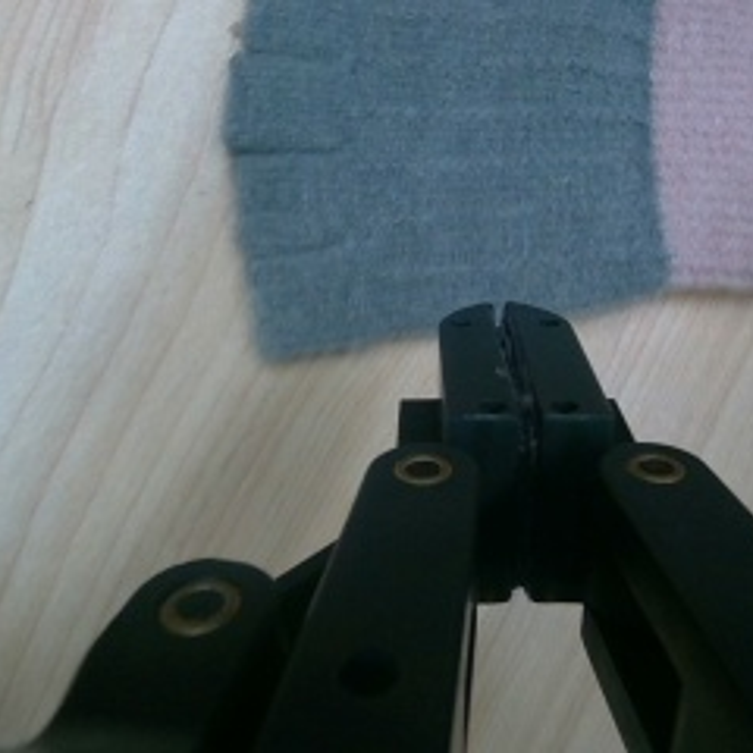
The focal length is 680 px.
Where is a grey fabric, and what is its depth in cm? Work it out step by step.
Pixel: (437, 127)
Edge pixels: (236, 181), (646, 155)
Size in pixels = sqrt((646 - 236)**2 + (181 - 155)**2) = 411 px
Actual size ~ 9.8 cm
Depth = focal length * actual size / size in pixels = 680 * 9.8 / 411 = 16.2 cm
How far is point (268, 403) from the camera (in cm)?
15.6
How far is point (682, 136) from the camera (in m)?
0.168
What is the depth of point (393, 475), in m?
0.076
